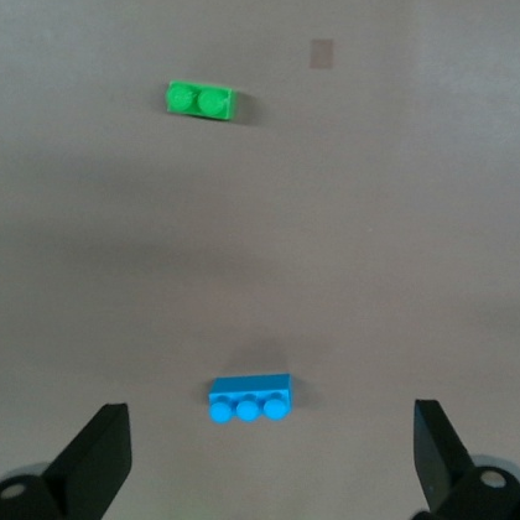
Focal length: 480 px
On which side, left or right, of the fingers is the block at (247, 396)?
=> Left.
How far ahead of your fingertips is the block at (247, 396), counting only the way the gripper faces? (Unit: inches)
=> About 15.0 inches.
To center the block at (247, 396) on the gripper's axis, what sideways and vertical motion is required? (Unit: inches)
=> Left by 2.3 inches; down by 6.6 inches.
